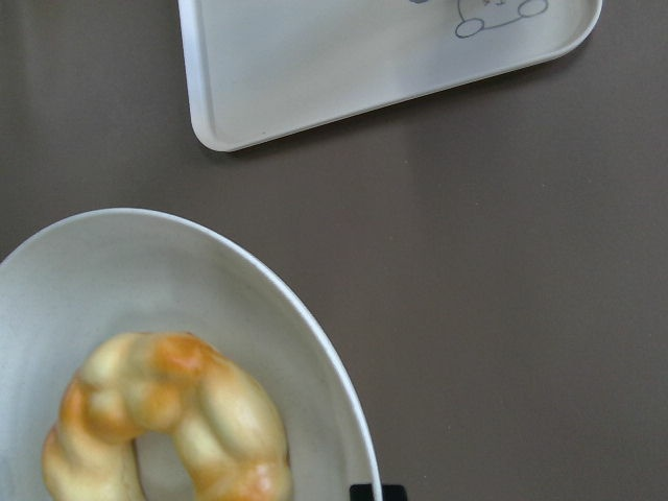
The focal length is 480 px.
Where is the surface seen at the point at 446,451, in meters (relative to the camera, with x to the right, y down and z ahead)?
(0.074, 0.136, 0.324)

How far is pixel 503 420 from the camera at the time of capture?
31.2 centimetres

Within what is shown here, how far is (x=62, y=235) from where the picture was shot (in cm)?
18.5

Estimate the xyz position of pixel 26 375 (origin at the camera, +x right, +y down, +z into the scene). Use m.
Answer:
(-0.137, 0.056, 0.214)

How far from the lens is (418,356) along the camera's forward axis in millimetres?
335

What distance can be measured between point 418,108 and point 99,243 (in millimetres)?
241

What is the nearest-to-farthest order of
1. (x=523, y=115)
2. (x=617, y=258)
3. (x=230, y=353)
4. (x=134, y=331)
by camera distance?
(x=230, y=353), (x=134, y=331), (x=617, y=258), (x=523, y=115)

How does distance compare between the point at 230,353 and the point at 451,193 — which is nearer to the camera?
the point at 230,353

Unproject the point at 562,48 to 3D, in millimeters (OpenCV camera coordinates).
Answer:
(142, -126, 303)

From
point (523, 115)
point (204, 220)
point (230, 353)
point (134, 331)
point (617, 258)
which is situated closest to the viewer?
point (230, 353)

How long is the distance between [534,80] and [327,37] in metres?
0.16

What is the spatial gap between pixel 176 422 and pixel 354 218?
222 mm

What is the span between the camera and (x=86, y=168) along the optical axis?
463 millimetres

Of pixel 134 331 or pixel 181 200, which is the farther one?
pixel 181 200

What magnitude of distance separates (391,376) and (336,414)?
19.7 cm

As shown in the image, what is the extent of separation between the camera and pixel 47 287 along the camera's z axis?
0.20m

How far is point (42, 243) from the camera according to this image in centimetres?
18.8

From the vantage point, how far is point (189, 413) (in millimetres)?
163

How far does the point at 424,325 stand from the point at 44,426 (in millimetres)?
228

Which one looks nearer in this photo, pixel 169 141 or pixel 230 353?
pixel 230 353

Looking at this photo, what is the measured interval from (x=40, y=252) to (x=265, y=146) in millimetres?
225

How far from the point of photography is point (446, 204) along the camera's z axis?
33.4 centimetres

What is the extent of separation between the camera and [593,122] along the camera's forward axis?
0.30 metres
